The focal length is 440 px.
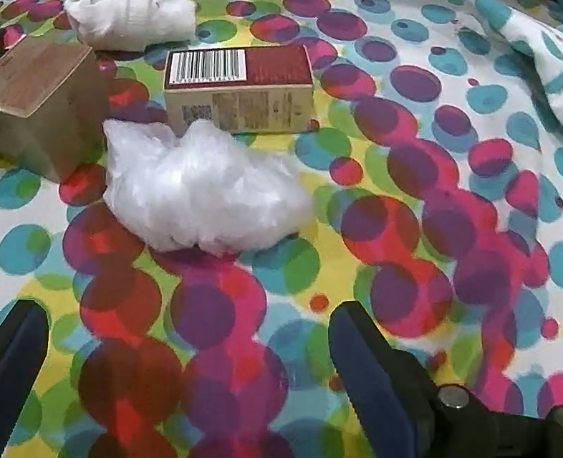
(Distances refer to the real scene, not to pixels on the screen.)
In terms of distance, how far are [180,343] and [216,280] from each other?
2.6cm

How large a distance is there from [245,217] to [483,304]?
0.088 metres

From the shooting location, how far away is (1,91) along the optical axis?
0.463ft

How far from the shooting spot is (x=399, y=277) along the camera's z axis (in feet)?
0.523

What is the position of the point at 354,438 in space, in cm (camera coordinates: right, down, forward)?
(2.6, 6.7, 13.0)

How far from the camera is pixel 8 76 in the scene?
0.477 feet

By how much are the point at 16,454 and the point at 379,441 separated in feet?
0.386

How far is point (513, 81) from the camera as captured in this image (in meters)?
0.212

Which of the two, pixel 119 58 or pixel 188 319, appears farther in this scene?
pixel 119 58

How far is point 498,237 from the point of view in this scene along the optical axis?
0.159 m

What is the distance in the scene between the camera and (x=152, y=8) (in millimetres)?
201

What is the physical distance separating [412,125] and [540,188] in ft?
0.230

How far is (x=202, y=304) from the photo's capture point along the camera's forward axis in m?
0.151

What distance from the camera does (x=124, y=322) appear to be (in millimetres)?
145

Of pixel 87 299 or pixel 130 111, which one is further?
pixel 130 111

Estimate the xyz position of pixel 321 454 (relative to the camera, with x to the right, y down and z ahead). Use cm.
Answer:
(1.6, 7.1, 12.7)

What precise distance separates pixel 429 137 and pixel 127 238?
0.462ft

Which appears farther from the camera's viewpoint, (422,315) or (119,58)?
(119,58)

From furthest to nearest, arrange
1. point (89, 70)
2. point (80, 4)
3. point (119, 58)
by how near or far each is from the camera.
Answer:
point (119, 58), point (80, 4), point (89, 70)

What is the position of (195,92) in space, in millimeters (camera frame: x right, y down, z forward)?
(-33, -54, 165)

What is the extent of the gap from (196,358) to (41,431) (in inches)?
2.36

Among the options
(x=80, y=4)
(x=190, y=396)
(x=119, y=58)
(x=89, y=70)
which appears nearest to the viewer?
(x=190, y=396)

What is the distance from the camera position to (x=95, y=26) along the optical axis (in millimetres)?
197
